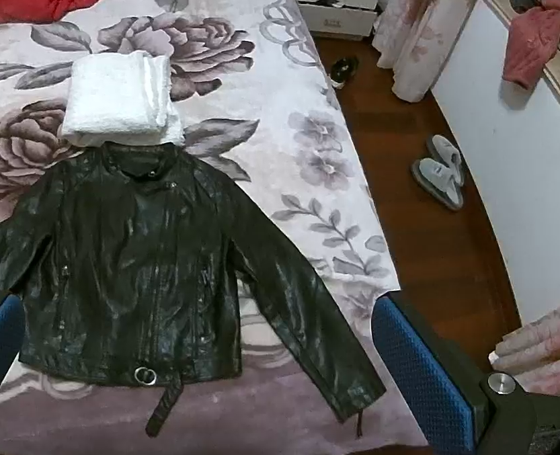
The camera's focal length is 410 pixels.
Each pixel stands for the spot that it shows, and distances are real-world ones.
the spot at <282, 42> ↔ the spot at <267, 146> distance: 37.9 cm
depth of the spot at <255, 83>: 92.6 cm
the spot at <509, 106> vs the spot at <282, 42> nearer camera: The spot at <282, 42>
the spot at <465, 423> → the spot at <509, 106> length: 144.3 cm
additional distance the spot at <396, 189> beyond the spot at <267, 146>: 59.4 cm
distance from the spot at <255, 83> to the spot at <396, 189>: 72.3 cm
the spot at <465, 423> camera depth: 8.1 cm
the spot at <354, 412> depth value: 62.3 cm
